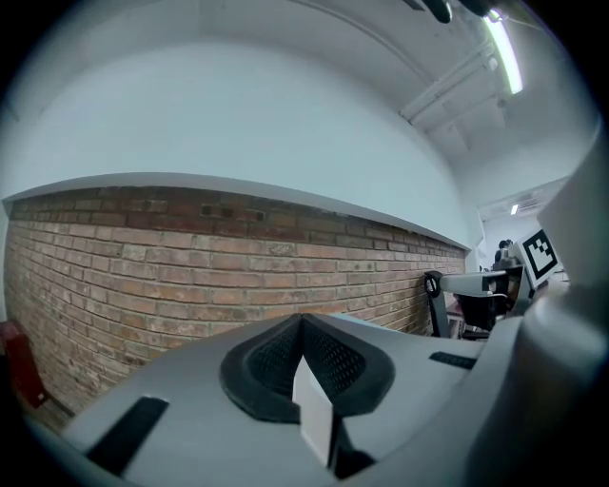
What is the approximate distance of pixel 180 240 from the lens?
0.401 m

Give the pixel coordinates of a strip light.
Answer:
(501,53)

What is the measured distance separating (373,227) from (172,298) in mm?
929

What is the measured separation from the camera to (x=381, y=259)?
714mm

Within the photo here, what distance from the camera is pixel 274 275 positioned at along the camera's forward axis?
1.648ft

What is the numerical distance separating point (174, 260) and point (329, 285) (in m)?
0.583

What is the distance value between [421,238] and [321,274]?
0.944m

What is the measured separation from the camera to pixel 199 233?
429 millimetres

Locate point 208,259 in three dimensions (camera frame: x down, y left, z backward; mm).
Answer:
(51, 306, -430)

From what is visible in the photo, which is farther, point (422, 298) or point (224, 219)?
point (422, 298)

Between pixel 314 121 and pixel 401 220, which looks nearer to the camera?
pixel 314 121

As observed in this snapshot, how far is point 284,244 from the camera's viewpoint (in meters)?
0.533

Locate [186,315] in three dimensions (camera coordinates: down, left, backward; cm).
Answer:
(23.5, 37.8, -36.9)

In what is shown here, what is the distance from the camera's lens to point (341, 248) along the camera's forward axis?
2.051ft

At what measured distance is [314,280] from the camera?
0.555 metres

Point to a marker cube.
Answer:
[540,252]

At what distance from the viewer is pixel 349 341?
2.60 inches

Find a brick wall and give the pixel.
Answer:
[143,256]

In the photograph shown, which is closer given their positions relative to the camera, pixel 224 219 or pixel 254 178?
pixel 254 178

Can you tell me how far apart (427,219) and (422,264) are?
1.200 feet
